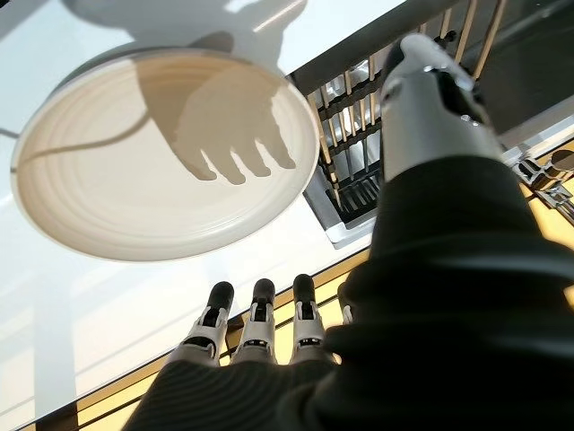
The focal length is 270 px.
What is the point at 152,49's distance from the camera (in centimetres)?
15.4

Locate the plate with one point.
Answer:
(162, 162)

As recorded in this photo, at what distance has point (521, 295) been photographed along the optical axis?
4.2 centimetres

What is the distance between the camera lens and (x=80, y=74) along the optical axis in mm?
151
